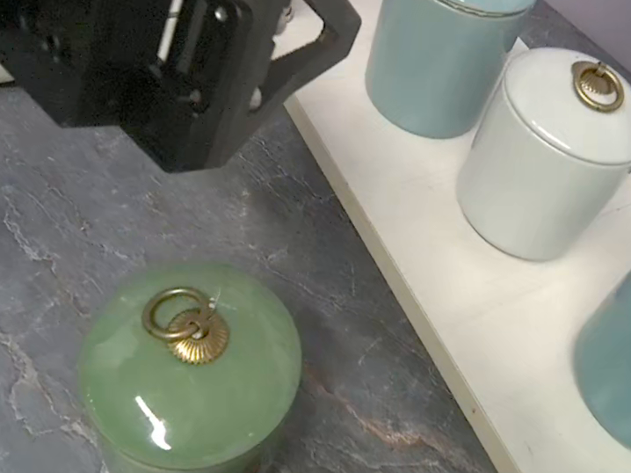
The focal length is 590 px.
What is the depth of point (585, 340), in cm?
27.8
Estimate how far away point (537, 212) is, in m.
0.29
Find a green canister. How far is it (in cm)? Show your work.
Pixel: (193, 346)
Edge pixels: (81, 355), (279, 425)
Size in pixels = √((279 - 81)² + (425 - 355)²) = 210 px
Actual size ≈ 7.3 cm
Depth = focal length × actual size / size in pixels = 590 × 7.3 / 210 = 20.5 cm
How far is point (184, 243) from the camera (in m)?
0.35
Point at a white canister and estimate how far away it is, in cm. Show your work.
Pixel: (562, 138)
Edge pixels: (482, 121), (616, 188)
Size in pixels = √((616 - 482)² + (188 - 121)²) = 150 px
Actual size ≈ 7.0 cm
Depth = focal length × actual size / size in pixels = 590 × 7.0 / 150 = 27.5 cm
